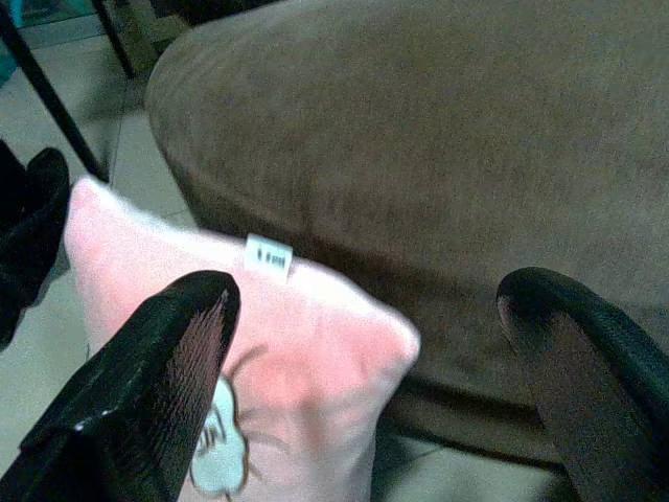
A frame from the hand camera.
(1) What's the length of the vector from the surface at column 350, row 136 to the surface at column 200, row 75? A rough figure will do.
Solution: About 6 inches, straight-line.
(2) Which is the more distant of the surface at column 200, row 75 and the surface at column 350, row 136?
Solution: That's the surface at column 200, row 75.
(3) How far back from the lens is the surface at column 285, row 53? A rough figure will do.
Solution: That's 11 inches.
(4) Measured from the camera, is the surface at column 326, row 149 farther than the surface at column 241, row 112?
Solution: No
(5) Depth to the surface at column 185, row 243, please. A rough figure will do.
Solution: Around 10 inches.
